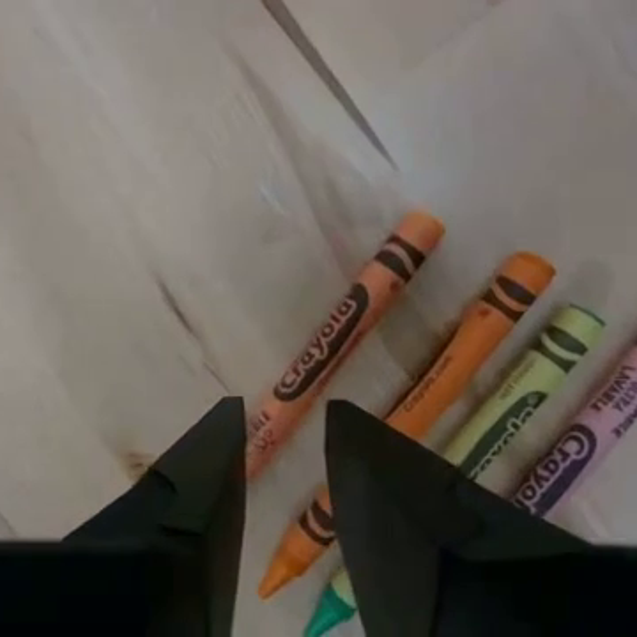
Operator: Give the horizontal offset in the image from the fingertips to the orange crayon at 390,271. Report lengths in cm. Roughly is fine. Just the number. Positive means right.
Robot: 2
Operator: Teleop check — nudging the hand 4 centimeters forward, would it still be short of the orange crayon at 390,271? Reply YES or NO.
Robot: NO
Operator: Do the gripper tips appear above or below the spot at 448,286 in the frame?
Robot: below
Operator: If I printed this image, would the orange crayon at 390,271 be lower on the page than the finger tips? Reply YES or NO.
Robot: NO
